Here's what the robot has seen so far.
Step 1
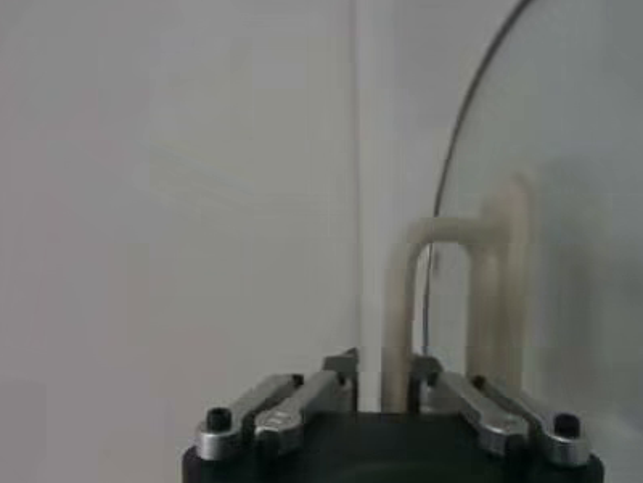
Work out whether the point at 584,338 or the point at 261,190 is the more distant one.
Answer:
The point at 261,190
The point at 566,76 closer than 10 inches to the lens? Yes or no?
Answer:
Yes
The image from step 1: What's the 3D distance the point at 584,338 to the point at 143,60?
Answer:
19.2 inches
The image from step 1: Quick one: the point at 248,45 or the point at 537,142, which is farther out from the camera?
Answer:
The point at 248,45
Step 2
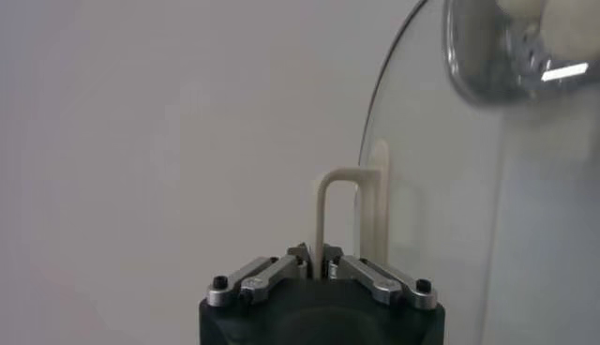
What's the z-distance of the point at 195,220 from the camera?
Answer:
21.8 inches
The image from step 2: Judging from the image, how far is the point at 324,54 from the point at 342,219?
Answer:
11.5 inches
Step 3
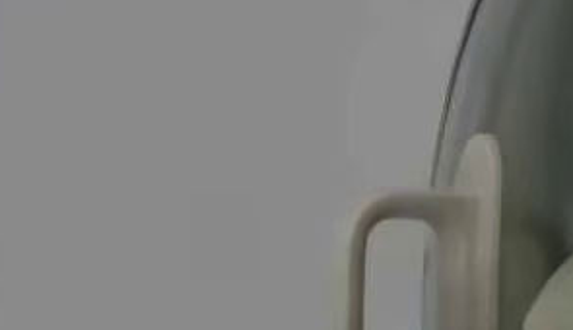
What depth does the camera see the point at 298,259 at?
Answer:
19.8 inches
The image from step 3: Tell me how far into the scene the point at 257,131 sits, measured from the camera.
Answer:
20.3 inches
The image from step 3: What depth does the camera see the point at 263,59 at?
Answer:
20.6 inches
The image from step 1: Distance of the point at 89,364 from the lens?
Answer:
21.7 inches
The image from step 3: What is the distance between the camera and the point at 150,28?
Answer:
20.6 inches
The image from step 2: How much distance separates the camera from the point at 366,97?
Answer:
21.3 inches
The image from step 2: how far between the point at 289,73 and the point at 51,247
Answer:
20.9 inches
